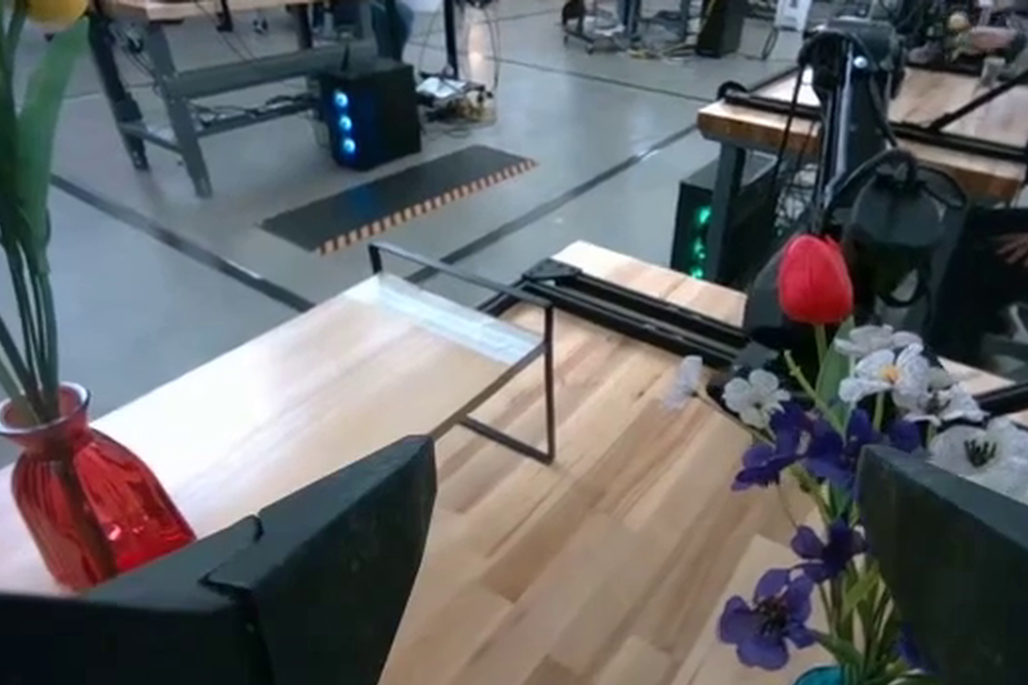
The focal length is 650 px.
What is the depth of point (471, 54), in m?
4.780
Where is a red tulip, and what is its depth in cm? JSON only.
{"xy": [816, 286], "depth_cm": 32.5}
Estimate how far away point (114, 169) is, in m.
3.367
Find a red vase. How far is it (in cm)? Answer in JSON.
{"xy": [106, 523], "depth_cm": 31.4}
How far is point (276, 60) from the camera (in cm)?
323.8
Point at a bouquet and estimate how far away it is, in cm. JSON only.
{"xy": [878, 398], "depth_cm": 26.3}
